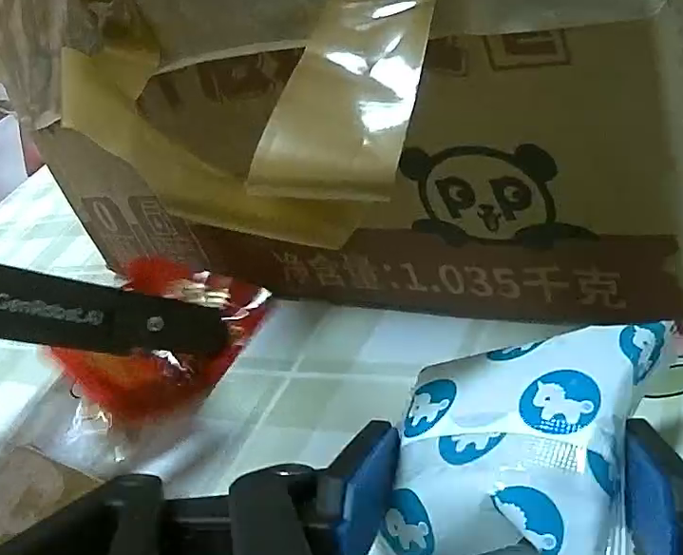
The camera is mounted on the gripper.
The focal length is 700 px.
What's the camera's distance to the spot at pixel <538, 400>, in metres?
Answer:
0.126 metres
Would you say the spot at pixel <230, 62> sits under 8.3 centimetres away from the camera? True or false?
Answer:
False
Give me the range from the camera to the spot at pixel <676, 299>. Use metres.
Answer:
0.179 metres
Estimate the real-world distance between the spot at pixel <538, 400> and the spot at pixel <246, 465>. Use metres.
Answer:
0.119 metres
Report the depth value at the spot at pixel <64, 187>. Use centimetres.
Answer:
33.2 centimetres
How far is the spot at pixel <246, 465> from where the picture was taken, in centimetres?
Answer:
21.8 centimetres
